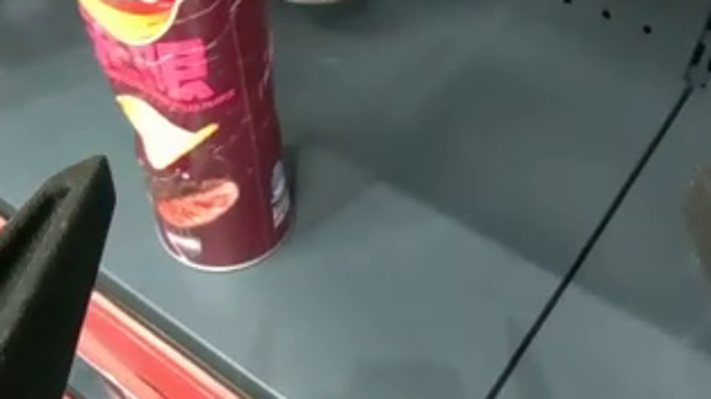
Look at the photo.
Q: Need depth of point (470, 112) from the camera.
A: 42.7 cm
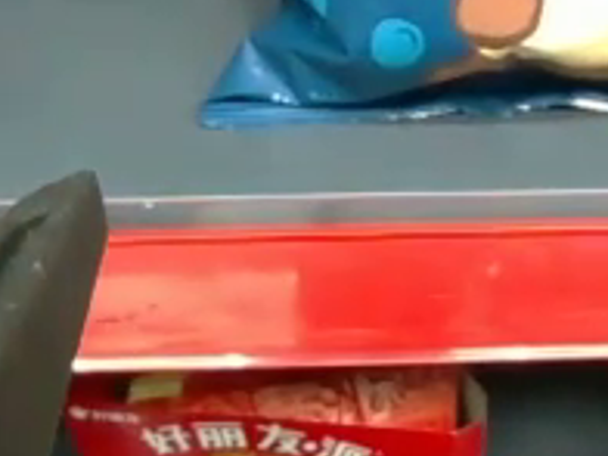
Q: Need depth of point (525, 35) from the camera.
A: 28.8 cm
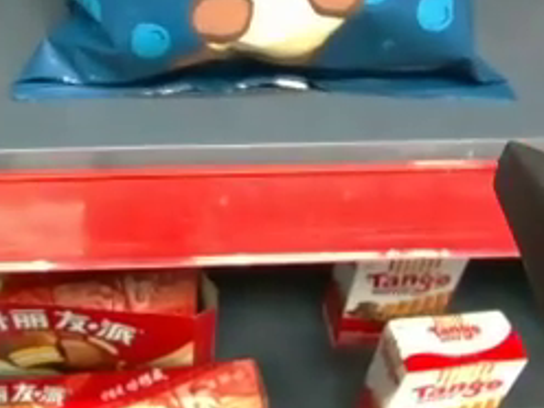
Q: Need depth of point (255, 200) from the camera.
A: 30.2 cm
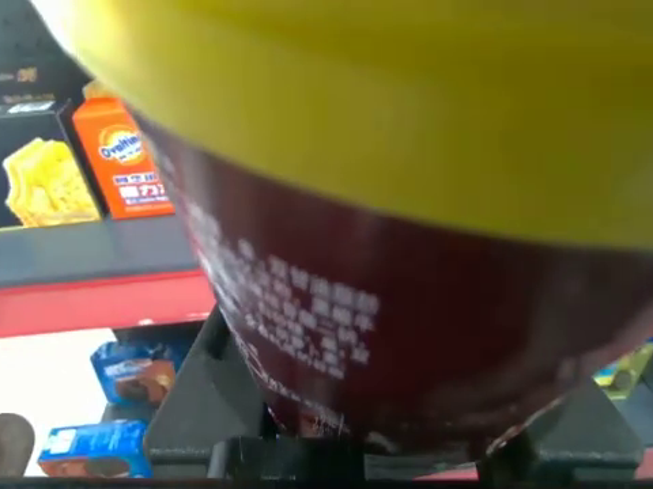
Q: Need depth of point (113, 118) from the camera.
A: 34.7 cm
